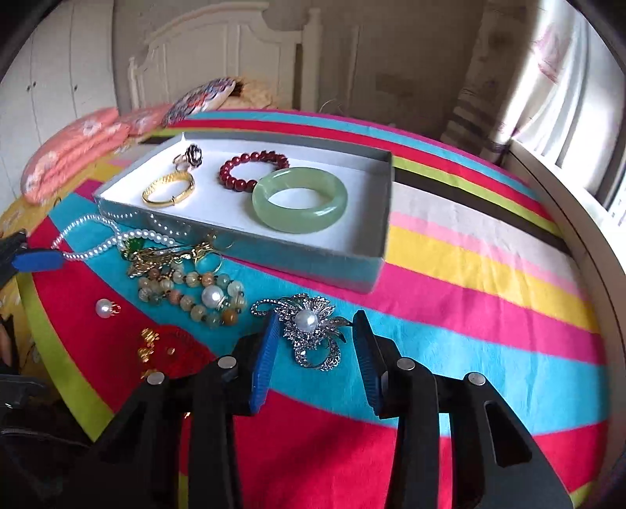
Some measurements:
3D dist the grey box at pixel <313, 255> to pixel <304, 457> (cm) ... 11.0
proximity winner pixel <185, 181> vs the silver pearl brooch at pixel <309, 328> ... silver pearl brooch at pixel <309, 328>
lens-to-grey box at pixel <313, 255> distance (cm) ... 14.0
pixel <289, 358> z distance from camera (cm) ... 12.1
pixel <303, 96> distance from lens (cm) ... 96.9
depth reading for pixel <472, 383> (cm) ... 6.3
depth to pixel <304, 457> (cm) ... 8.5
